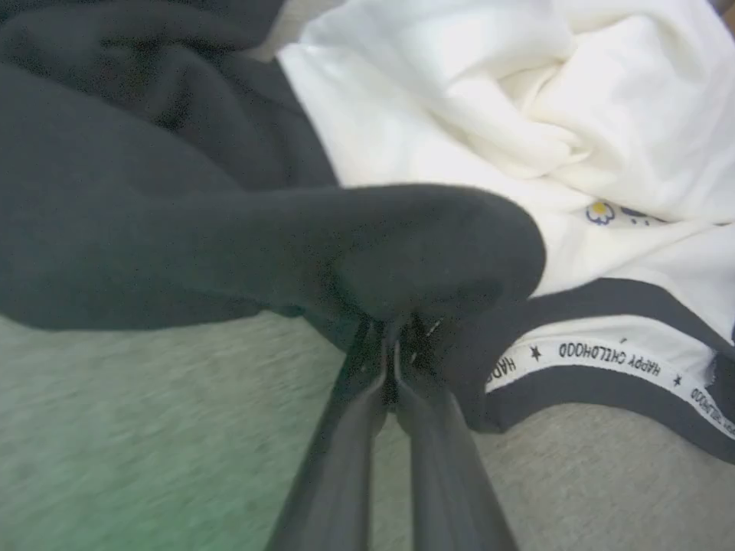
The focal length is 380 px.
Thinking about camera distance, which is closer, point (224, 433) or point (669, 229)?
point (224, 433)

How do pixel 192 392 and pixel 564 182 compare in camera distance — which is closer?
pixel 192 392

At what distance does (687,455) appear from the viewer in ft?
0.457

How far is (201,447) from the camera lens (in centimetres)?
9.6

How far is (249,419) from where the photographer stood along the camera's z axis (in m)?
0.100

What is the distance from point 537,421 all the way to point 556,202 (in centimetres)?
7.9

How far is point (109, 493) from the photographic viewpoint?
0.089 metres

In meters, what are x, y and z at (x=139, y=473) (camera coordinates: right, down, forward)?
(-0.052, 0.045, 0.091)

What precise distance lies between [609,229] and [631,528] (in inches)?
4.24

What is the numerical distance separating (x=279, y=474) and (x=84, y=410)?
0.047 m

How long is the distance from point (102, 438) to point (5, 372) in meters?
0.026

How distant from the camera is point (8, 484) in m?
0.084

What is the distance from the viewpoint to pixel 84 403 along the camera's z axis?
0.092m

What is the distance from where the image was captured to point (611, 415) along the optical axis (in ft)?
0.439

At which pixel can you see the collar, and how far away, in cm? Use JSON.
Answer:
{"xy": [605, 358], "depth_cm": 13.6}

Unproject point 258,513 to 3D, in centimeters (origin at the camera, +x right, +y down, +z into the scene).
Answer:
(-2.6, 5.8, 9.6)

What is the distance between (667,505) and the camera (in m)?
0.129
